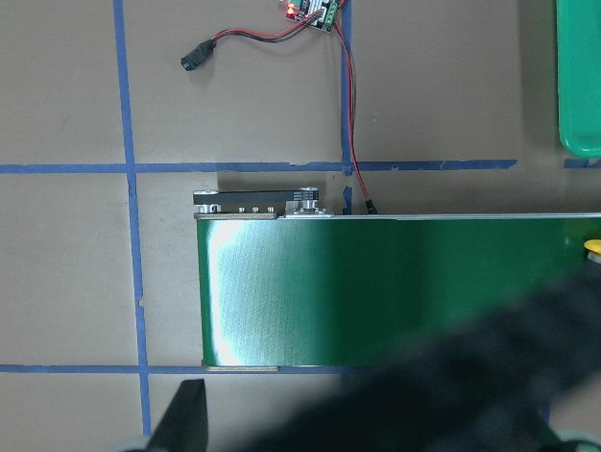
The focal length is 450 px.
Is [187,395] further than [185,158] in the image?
No

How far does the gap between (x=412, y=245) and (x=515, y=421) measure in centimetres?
31.0

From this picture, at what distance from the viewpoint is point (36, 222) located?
0.508 meters

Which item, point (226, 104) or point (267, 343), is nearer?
point (267, 343)

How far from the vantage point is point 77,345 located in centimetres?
52.8

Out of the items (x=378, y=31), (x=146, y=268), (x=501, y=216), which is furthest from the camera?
(x=146, y=268)

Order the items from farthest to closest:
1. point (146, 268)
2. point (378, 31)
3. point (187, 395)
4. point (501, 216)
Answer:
point (146, 268) > point (378, 31) > point (501, 216) > point (187, 395)

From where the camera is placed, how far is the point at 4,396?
541 millimetres

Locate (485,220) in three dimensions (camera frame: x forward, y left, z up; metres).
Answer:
(0.423, -0.176, 0.005)

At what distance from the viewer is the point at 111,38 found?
1.565 ft

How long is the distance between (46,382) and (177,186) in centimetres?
29.0

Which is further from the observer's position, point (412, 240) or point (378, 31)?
point (378, 31)

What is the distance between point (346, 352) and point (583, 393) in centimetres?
30.5

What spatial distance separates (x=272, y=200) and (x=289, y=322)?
0.123 metres

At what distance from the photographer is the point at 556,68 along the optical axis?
1.540 feet

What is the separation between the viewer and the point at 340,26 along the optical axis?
46.8cm

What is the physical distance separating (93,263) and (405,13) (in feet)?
1.444

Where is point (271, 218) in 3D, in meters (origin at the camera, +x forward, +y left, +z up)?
(0.428, 0.028, 0.007)

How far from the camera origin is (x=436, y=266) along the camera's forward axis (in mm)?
431

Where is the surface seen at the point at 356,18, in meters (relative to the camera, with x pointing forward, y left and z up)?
(0.468, -0.059, 0.217)

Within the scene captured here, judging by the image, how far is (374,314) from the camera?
1.441ft

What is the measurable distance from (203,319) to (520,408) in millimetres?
366

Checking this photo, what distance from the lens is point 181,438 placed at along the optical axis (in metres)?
0.118
